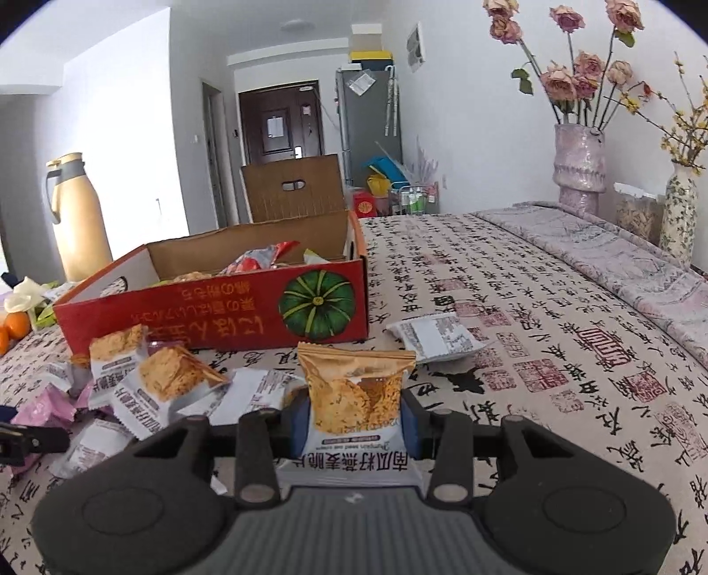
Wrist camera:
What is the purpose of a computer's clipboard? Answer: It temporarily stores copied or cut data so that the data can be pasted elsewhere.
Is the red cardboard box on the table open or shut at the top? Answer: The red cardboard box is open at the top.
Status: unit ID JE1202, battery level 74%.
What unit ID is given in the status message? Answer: The unit ID given is JE1202.
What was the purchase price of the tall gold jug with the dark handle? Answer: The photo cannot show that.
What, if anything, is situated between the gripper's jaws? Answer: A snack packet with a clear window showing a golden-brown food is between the jaws.
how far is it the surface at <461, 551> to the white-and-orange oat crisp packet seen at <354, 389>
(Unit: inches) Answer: 3.5 in
